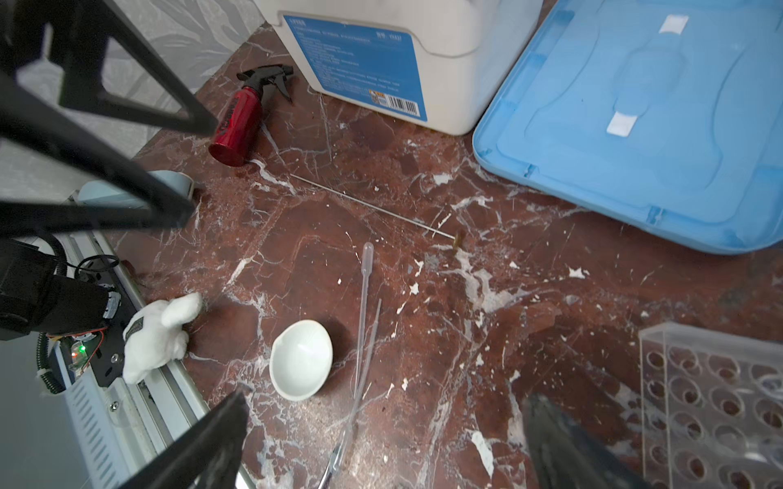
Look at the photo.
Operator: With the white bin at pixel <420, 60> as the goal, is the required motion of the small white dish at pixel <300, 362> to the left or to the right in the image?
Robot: Right.
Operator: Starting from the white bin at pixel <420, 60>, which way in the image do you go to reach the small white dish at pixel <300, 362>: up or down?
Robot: Down.
